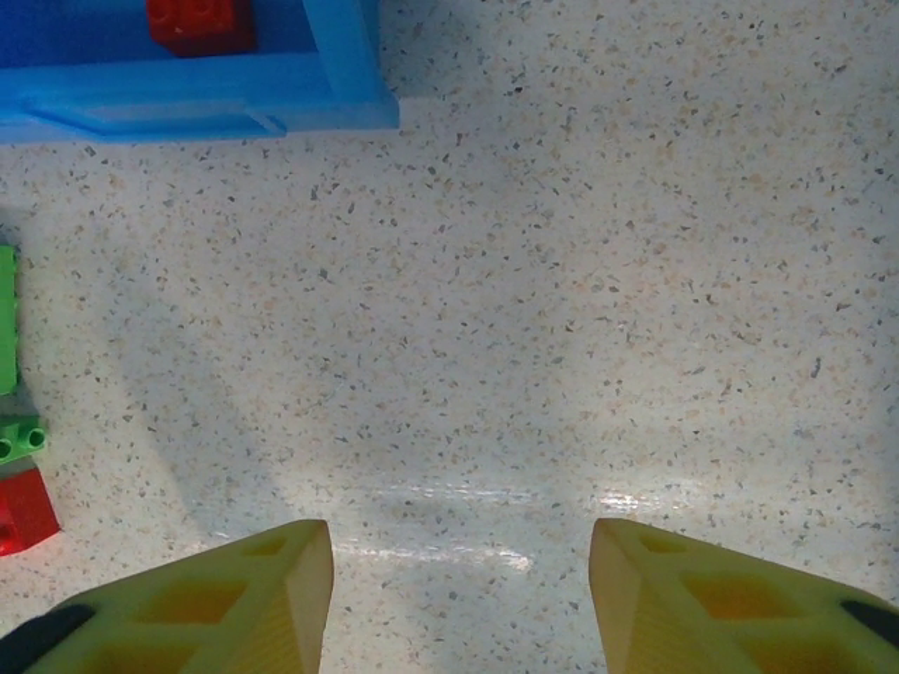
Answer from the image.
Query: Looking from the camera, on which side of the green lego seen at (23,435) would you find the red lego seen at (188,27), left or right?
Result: Right.
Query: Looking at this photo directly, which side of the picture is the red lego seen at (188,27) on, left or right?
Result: Left.
